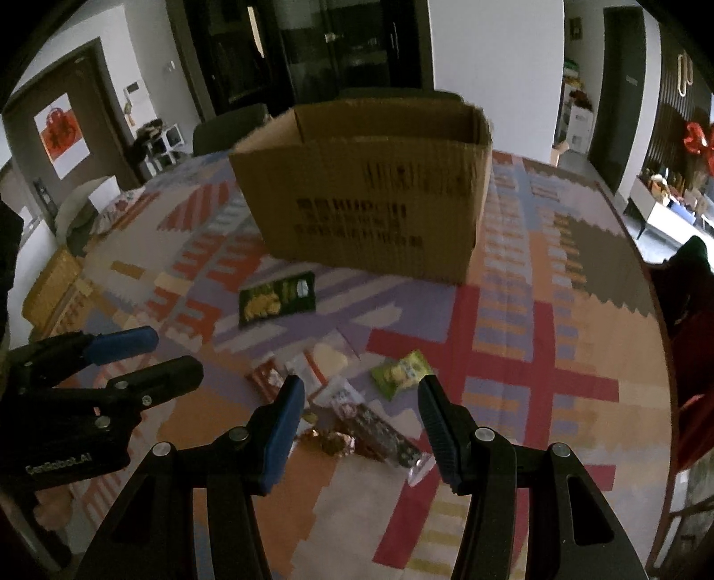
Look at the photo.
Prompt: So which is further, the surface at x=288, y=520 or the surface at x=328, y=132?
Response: The surface at x=328, y=132.

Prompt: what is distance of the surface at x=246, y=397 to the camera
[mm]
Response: 227 mm or so.

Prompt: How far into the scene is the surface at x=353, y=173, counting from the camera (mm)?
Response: I'd say 197 mm.

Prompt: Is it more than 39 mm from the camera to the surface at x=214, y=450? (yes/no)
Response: yes

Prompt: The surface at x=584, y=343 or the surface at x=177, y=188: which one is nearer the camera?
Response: Going with the surface at x=584, y=343.

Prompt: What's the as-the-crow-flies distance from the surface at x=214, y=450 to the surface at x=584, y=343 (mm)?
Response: Just about 306 mm.

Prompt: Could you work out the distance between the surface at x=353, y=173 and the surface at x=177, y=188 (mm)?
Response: Just about 676 mm.

